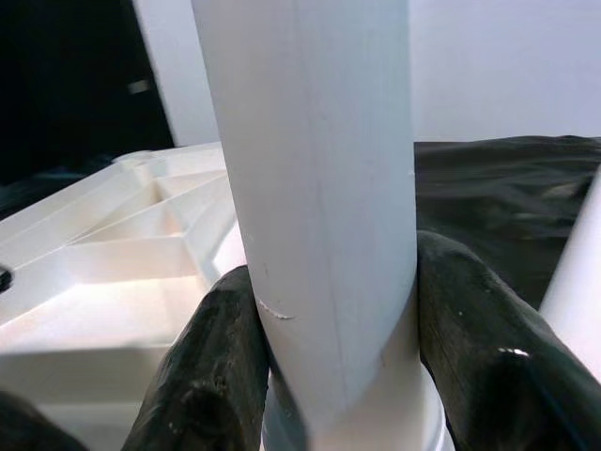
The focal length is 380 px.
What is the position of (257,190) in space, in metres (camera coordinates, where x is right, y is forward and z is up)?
(-0.007, 0.063, 0.005)

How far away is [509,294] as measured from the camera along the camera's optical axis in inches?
2.44

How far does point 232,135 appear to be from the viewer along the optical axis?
0.205 feet

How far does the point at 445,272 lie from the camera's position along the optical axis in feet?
0.221

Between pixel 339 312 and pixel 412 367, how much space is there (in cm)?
2.4

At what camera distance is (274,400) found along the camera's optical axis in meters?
0.082

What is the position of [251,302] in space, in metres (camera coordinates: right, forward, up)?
(-0.009, 0.073, -0.015)

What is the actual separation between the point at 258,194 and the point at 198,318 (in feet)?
0.083

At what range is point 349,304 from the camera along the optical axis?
0.216ft

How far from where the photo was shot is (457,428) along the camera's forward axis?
2.53 inches

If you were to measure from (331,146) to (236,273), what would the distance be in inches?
1.47

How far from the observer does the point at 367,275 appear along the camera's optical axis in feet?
0.212

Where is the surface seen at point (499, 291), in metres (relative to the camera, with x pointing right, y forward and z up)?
(0.033, 0.062, -0.012)

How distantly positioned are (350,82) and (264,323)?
4.6 centimetres

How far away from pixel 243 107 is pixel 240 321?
0.037m

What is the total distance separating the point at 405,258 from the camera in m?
0.069

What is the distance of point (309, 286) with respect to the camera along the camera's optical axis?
6.5 centimetres
